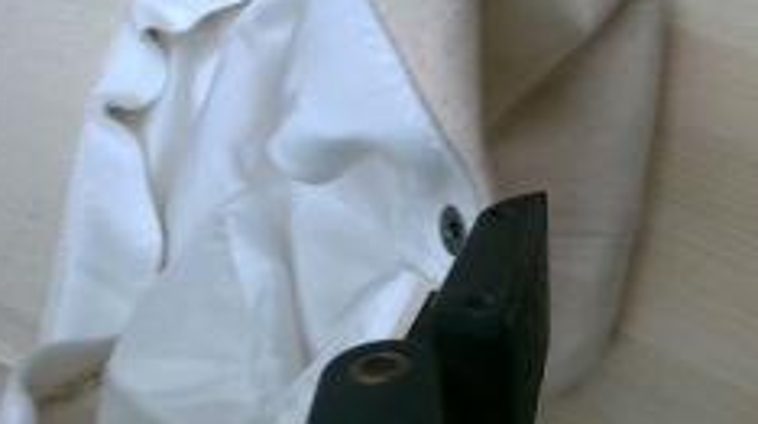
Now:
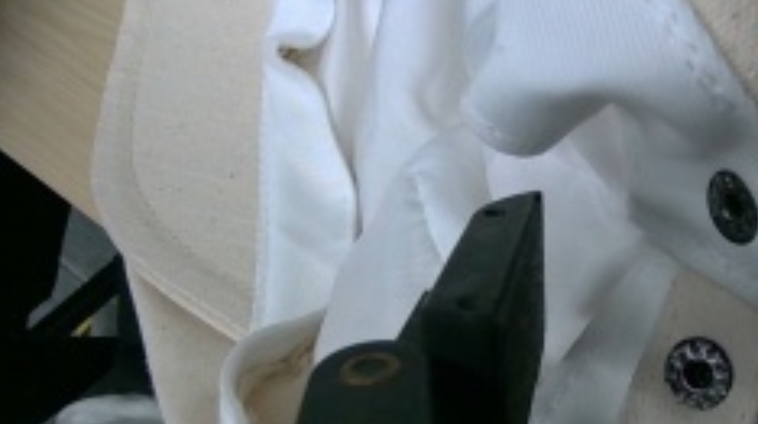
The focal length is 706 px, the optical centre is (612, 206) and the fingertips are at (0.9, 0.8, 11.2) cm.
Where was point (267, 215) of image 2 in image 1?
[66, 254]
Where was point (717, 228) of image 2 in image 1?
[444, 246]
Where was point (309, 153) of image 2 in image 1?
[120, 202]
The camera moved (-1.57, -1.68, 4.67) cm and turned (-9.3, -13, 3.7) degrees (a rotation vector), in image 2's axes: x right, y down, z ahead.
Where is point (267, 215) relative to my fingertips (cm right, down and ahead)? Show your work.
In image 1: (66, 254)
Lens distortion: small
With the camera's turn undone = (66, 254) rotated by (9.3, 13, -3.7) degrees = (288, 166)
Shift in y = 166 − 215 = -49 px
Pixels from centre = 166 − 206 = -40 px
Depth = (focal length × move down − pixels from centre × move ahead) / shift = (706 × (-1.68) − (-40) × 4.67) / (-49) = (-1186.08 − (-186.8)) / (-49) = -999.28 / (-49) = 20.4 cm
Right of the camera = (x − centre x) × depth / focal length = (267 − 612) × 20.4 / 706 = -10.0 cm
Down from the camera = (y − centre y) × depth / focal length = (215 − 206) × 20.4 / 706 = 0.3 cm
Offset = (right, down, depth) − fingertips = (-10.0, 0.3, 20.4) − (0.9, 0.8, 11.2) = (-10.9, -0.5, 9.2) cm
Between the fingers? no
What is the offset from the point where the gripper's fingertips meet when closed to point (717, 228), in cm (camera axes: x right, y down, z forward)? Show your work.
In image 1: (444, 246)
Lens distortion: small
With the camera's turn undone = (444, 246) rotated by (9.3, 13, -3.7) degrees = (606, 137)
Shift in x = 606 − 717 = -111 px
Pixels from centre = 606 − 612 = -6 px
Depth = (focal length × move right − pixels from centre × move ahead) / shift = (706 × (-1.57) − (-6) × 4.67) / (-111) = (-1108.42 − (-28.02)) / (-111) = -1080.4 / (-111) = 9.7 cm
Right of the camera = (x − centre x) × depth / focal length = (717 − 612) × 9.7 / 706 = 1.4 cm
Down from the camera = (y − centre y) × depth / focal length = (228 − 206) × 9.7 / 706 = 0.3 cm
Offset = (right, down, depth) − fingertips = (1.4, 0.3, 9.7) − (0.9, 0.8, 11.2) = (0.5, -0.5, -1.5) cm
Between the fingers? yes
